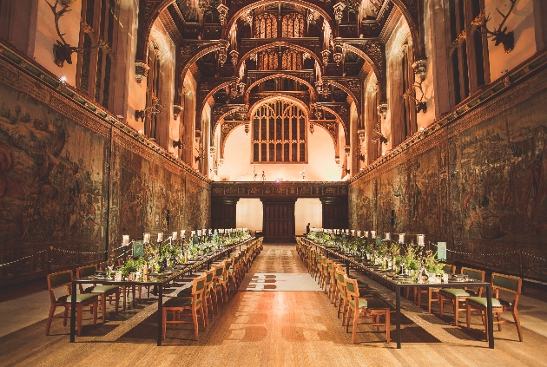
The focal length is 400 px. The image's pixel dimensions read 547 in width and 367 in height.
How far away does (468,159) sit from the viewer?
10.1 metres

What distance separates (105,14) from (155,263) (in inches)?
379

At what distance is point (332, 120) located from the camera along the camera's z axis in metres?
31.5

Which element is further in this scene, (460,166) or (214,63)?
(214,63)

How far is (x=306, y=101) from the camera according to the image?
30.6 metres

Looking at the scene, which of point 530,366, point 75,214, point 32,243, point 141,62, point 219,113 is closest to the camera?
point 530,366

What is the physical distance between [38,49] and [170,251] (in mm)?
5211

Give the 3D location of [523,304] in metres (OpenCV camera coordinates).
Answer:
(4.47, 2.17, 7.14)

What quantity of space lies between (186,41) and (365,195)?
12459mm

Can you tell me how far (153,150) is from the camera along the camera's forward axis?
15742 millimetres

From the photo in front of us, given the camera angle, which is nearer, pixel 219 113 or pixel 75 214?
pixel 75 214

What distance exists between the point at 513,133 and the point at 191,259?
24.3ft

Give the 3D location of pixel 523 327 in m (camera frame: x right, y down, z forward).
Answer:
(3.70, 2.13, 5.93)

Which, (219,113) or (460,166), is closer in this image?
(460,166)

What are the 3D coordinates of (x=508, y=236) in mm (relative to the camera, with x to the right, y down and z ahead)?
(4833, 1090, 8242)

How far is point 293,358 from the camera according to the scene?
4.81 metres

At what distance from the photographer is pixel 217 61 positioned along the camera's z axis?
24047 millimetres

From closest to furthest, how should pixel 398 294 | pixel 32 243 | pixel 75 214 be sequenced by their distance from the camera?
pixel 398 294
pixel 32 243
pixel 75 214

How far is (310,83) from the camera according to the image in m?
27.1

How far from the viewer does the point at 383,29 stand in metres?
18.1

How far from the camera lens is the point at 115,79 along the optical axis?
13453 mm

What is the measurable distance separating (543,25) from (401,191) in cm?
868

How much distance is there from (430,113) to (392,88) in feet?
16.7
